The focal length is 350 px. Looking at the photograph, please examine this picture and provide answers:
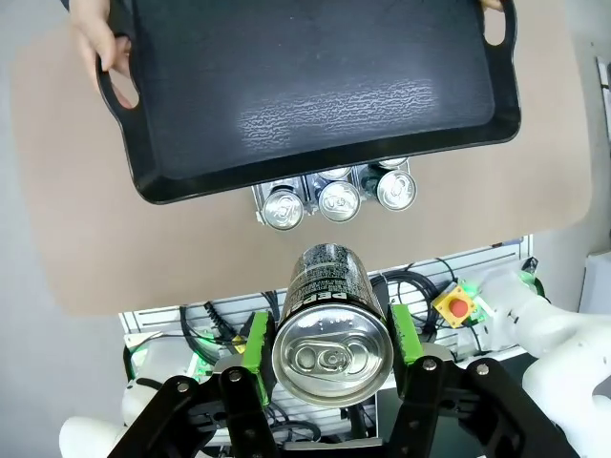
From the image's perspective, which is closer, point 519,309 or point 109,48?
point 109,48

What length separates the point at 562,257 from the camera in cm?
155.8

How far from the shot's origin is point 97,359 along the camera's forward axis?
159.5 cm

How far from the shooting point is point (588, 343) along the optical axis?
415 millimetres

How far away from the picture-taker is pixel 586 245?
5.116ft

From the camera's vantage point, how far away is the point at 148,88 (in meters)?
0.298

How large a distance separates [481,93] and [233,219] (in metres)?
0.419

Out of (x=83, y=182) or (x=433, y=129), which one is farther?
(x=83, y=182)

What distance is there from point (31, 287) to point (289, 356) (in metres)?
2.042

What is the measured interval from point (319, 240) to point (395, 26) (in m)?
0.372

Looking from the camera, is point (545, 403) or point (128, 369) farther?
point (128, 369)

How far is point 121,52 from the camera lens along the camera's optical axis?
0.883 feet

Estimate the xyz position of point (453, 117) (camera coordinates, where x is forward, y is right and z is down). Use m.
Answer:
(0.308, 0.147, -0.114)

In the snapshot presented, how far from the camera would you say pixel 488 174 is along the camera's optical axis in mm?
561

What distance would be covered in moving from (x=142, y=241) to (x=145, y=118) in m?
0.324

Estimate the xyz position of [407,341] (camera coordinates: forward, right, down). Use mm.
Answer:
(118, 37, 39)

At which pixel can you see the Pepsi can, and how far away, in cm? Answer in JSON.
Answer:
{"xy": [330, 347], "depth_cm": 13.0}

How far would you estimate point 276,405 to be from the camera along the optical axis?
810 millimetres
